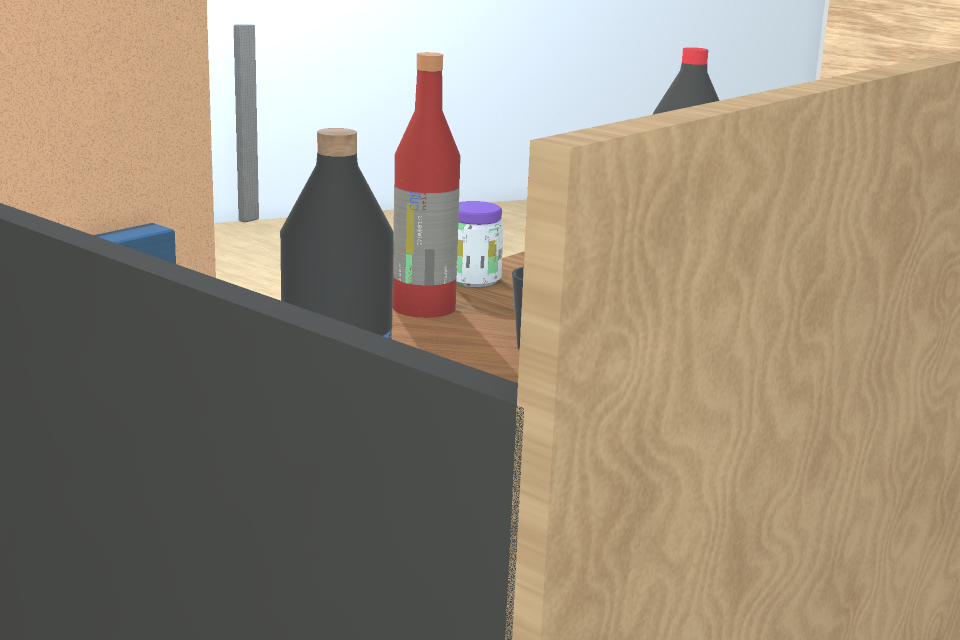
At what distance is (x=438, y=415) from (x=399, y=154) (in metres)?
0.917

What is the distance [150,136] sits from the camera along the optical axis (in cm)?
293.6

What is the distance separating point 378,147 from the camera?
14.250 ft

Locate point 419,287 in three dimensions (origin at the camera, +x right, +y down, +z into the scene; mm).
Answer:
(-70, -38, 1502)

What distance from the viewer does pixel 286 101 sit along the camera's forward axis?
4.161 meters

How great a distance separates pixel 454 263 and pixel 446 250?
0.084 feet

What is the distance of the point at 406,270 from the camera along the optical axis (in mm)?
1501

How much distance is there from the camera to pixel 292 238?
0.976 meters

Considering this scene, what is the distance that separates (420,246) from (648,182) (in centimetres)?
94.5

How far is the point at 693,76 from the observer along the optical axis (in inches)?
59.62

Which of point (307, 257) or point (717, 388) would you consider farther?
point (307, 257)

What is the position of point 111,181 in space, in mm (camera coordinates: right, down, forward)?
(-825, -310, 2885)

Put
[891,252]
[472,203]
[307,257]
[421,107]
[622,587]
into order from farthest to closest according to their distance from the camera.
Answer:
[472,203], [421,107], [307,257], [891,252], [622,587]

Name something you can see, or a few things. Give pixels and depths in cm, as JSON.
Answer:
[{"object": "bottle", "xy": [426, 203], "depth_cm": 146.8}]

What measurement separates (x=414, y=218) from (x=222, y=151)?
2.787 m

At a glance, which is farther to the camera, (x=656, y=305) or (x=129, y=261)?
(x=129, y=261)

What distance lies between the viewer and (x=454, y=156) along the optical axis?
146.9 cm

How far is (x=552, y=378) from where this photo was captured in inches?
21.06
